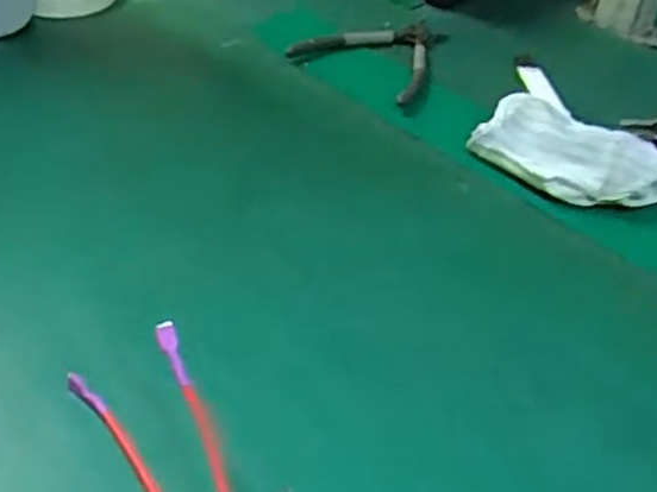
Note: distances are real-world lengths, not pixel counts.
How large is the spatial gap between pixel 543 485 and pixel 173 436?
172mm

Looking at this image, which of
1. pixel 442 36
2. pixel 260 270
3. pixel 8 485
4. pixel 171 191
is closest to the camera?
pixel 8 485

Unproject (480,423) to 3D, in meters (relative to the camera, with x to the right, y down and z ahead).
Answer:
(0.074, 0.087, 0.413)

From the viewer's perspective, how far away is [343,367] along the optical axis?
428 mm

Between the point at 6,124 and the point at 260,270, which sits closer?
the point at 260,270

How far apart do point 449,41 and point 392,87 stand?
107 mm

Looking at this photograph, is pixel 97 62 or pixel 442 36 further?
pixel 442 36

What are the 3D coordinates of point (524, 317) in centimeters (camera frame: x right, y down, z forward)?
(10.8, 4.0, 47.0)

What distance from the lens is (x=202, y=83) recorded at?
62.3 cm

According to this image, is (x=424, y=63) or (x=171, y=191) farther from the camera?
(x=424, y=63)

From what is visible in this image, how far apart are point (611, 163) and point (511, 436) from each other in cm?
22.4

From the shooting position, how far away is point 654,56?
75.2 cm

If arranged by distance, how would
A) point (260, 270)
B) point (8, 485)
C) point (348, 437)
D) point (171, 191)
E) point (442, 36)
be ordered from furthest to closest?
point (442, 36), point (171, 191), point (260, 270), point (348, 437), point (8, 485)

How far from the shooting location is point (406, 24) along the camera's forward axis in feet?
2.379

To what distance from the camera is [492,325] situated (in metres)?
0.463

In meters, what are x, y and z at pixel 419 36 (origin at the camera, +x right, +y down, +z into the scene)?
(0.076, -0.176, 0.712)

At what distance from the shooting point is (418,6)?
759 mm

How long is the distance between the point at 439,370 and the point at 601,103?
1.300ft

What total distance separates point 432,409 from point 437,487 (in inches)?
1.65

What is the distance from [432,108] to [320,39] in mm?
113

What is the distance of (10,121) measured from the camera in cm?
58.0

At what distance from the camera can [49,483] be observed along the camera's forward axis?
36.4cm

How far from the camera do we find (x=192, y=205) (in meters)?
0.518
